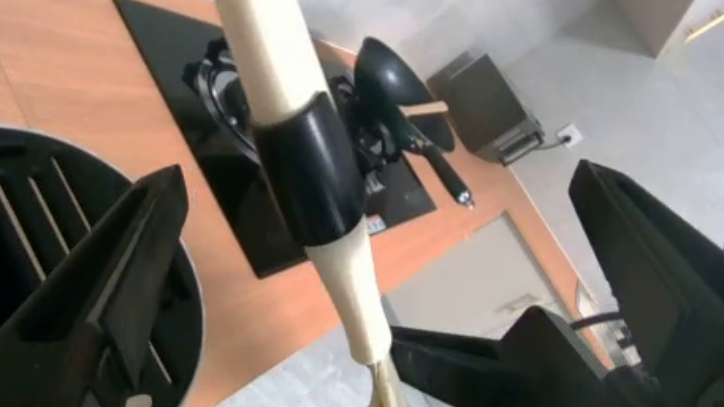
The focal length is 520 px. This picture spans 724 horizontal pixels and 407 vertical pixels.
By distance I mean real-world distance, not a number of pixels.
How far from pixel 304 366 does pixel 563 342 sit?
1410mm

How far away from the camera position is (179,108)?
54.9 centimetres

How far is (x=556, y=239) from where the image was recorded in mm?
1695

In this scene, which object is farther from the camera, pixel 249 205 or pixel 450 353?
pixel 249 205

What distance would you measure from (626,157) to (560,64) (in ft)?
1.173

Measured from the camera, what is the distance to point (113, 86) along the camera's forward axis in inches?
19.18

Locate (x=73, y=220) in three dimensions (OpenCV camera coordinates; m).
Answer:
(-0.118, 0.007, 0.205)

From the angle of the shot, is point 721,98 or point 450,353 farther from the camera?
point 721,98

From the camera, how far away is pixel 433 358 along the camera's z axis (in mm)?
167

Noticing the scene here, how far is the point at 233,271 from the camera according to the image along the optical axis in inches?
20.04

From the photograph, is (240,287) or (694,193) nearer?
(240,287)

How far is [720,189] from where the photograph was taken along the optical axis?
1509mm

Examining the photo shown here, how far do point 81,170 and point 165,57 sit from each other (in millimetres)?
393

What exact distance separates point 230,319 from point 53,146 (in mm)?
297

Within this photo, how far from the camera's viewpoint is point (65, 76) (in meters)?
0.447

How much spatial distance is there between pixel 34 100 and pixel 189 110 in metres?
0.172

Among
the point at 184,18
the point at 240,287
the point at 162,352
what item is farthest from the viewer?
the point at 184,18

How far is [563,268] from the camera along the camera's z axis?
64.09 inches

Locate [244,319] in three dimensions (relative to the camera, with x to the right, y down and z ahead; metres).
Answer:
(-0.113, 0.111, 0.492)

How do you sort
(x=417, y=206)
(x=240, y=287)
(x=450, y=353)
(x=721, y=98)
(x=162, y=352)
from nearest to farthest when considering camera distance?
1. (x=450, y=353)
2. (x=162, y=352)
3. (x=240, y=287)
4. (x=417, y=206)
5. (x=721, y=98)

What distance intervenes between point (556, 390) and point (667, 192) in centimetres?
163.4

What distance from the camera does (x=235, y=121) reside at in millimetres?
604

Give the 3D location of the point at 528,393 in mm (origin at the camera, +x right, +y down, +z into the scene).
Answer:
(57, 65, 178)
